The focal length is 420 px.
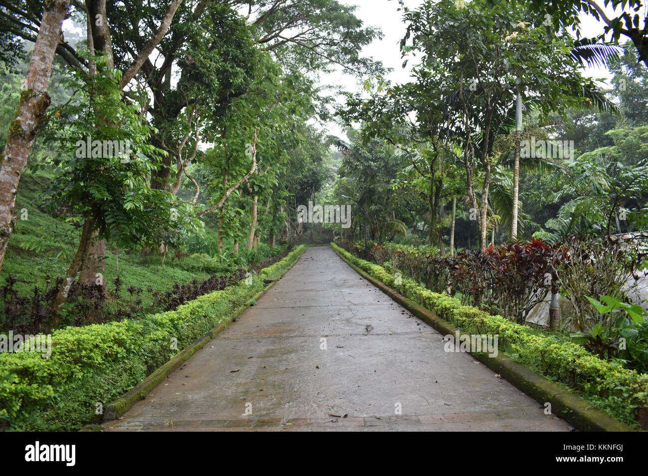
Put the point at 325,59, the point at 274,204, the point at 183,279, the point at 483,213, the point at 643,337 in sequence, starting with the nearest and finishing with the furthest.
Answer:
1. the point at 643,337
2. the point at 483,213
3. the point at 183,279
4. the point at 325,59
5. the point at 274,204

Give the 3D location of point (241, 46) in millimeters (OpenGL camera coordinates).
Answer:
(-2188, 5084, -11078)

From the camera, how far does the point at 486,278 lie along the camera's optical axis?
7238 millimetres

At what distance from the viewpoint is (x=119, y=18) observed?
9555mm

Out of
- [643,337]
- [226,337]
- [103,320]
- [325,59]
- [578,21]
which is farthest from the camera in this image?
[325,59]

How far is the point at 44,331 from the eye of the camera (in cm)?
528

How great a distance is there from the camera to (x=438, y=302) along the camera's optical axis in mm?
7656

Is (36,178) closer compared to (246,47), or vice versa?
(246,47)

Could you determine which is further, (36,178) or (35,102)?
(36,178)

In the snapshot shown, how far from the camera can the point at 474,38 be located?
8336mm

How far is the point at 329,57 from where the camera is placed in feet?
50.5

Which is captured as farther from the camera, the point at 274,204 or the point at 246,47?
the point at 274,204

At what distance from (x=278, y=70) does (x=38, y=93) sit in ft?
26.8

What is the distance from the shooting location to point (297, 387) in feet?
14.6

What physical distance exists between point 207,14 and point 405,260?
29.0 feet

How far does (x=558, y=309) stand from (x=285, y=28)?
42.0 ft

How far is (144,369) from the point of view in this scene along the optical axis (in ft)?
15.4

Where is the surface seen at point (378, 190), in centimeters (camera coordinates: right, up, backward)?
(274, 236, -2094)

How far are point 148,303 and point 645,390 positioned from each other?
24.8 ft

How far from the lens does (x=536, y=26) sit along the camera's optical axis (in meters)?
8.34

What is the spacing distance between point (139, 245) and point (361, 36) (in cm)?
1198
